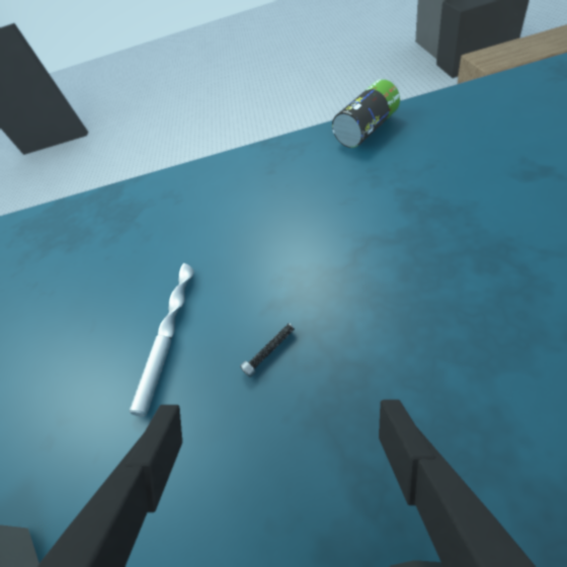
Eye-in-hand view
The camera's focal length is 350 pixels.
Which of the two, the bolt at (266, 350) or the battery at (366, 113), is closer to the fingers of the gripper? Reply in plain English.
The bolt, it's closer.
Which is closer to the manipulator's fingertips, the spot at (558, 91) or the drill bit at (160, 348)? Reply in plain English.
The drill bit at (160, 348) is the nearer one.
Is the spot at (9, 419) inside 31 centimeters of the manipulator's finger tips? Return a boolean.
True
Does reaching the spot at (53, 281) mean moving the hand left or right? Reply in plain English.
I'd say left.
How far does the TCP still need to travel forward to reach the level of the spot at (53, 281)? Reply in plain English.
18.5 centimeters or so.
